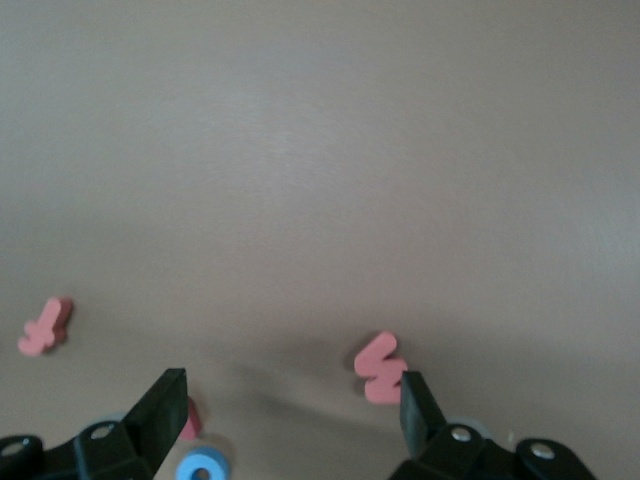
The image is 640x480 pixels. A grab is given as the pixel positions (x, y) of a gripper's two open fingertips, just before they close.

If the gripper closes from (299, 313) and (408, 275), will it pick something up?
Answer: No

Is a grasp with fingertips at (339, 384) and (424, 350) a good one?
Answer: Yes

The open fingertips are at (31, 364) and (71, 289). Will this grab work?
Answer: Yes

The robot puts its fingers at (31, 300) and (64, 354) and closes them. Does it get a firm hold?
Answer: Yes

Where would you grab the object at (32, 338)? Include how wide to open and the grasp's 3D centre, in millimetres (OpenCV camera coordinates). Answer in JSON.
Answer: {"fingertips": [[26, 303], [77, 351]], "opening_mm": 38, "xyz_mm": [-146, 46, 206]}

